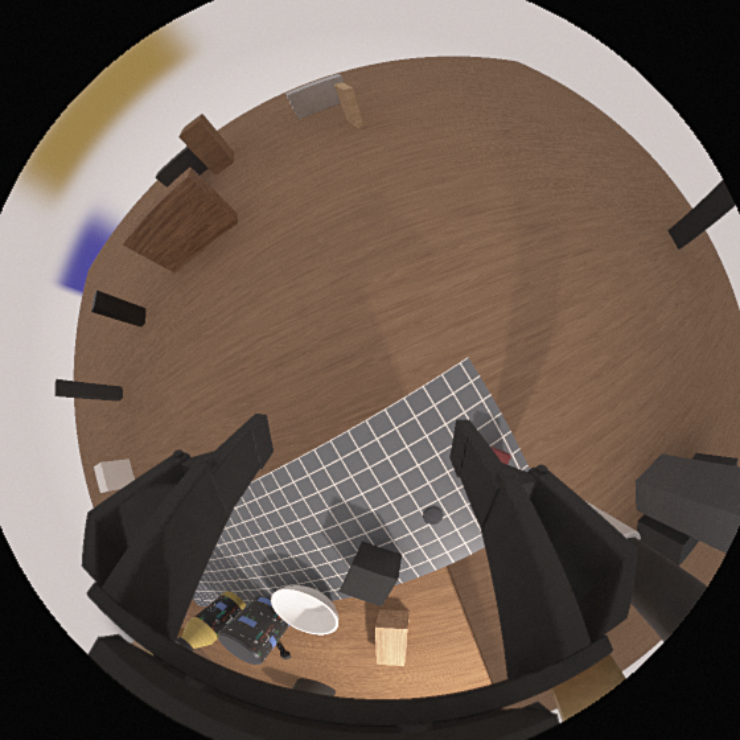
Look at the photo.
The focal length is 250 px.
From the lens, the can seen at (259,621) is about 0.197 m away.
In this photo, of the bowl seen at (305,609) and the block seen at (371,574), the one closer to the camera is the block.
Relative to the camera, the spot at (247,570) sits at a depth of 0.267 m.
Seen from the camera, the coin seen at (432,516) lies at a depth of 0.234 m.
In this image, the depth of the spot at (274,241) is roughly 1.251 m.
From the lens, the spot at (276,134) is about 1.490 m away.
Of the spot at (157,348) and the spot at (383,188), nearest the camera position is the spot at (383,188).
